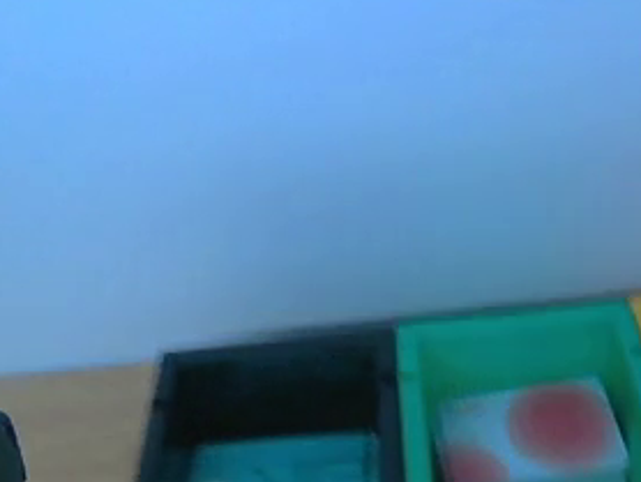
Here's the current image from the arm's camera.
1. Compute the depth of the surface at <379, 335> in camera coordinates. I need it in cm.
47 centimeters
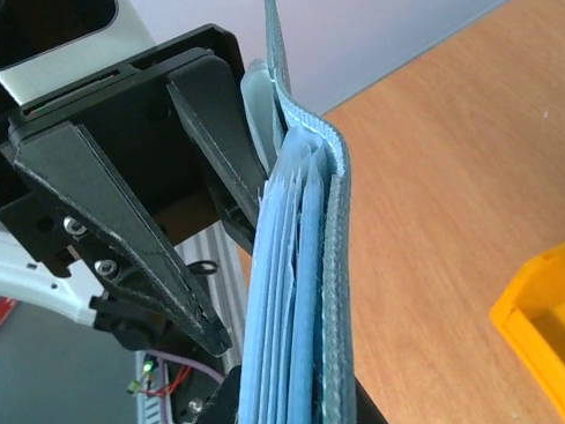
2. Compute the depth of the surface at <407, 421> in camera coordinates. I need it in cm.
39 centimeters
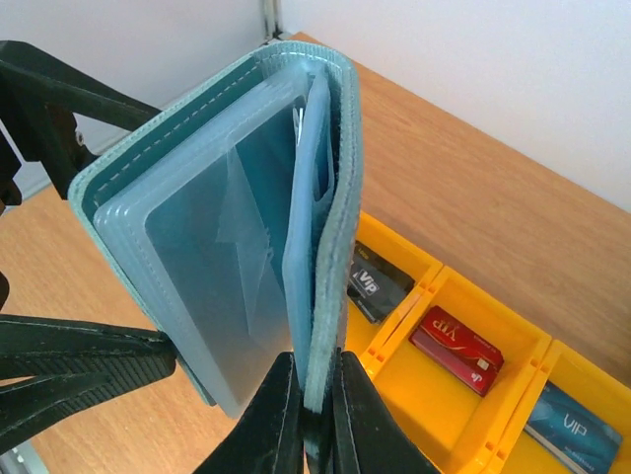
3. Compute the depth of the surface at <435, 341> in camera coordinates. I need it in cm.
43 centimeters
